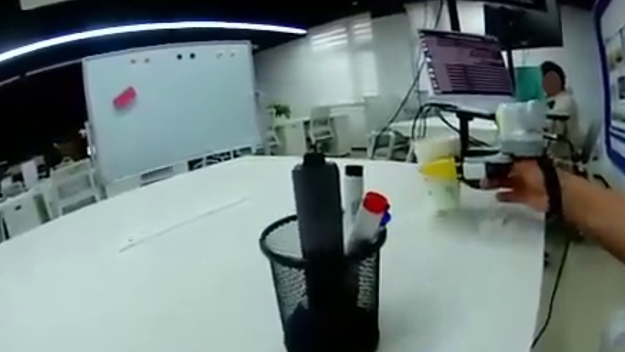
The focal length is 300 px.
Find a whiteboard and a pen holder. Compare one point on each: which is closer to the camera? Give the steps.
Whiteboard: at (190, 109), depth ≈ 132.2 cm
Pen holder: at (326, 295), depth ≈ 18.2 cm
Compare the depths: 18.2 < 132.2
Closer to the camera: pen holder
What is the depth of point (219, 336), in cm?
25.5
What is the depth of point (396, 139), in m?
2.31
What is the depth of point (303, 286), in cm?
18.2
